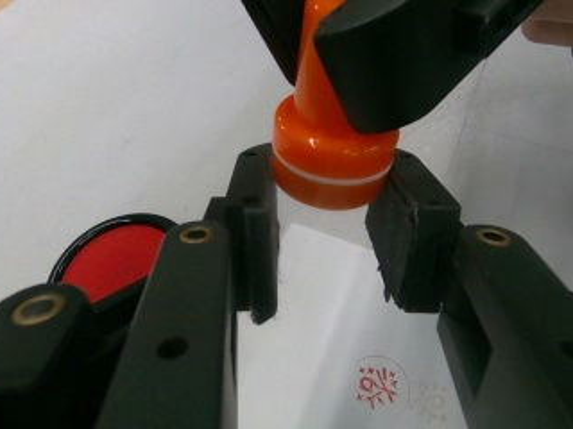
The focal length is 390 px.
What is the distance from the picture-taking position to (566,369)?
0.155 ft

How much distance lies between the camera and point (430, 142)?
0.696 feet

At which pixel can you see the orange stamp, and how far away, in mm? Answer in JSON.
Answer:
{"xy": [330, 152], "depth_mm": 79}

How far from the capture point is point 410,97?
6.5cm

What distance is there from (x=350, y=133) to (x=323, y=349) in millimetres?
109

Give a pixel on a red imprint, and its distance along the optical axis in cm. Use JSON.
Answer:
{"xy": [382, 383], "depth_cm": 14.9}

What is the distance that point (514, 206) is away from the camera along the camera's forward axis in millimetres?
185

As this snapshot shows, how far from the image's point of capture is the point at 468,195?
191 mm

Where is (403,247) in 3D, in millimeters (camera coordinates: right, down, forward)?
(25, 7, 82)

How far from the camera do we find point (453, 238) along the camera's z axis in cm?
7.9

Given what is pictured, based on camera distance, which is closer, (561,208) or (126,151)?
(561,208)

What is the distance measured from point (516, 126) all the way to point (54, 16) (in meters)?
0.356

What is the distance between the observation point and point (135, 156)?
0.750ft

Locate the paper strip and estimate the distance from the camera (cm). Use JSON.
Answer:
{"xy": [312, 356], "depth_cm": 15.8}

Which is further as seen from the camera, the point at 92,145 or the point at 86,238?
the point at 92,145

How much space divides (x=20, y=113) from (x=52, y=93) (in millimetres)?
24

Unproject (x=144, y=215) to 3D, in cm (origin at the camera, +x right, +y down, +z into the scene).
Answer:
(-6.8, 0.0, 18.9)

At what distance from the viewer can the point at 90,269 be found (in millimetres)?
177

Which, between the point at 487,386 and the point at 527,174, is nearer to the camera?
the point at 487,386

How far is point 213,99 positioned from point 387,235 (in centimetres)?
18.9
